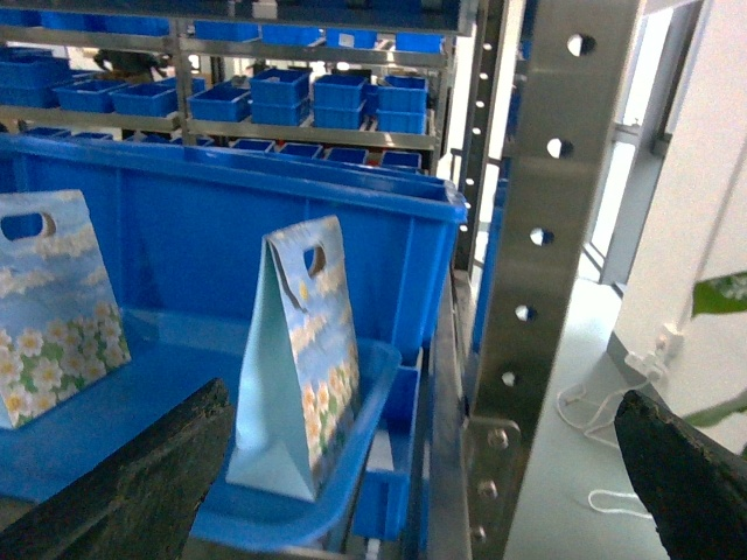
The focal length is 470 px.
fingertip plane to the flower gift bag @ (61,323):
21.1 cm
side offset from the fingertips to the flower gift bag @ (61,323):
left: 25.4 cm
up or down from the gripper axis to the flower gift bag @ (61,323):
down
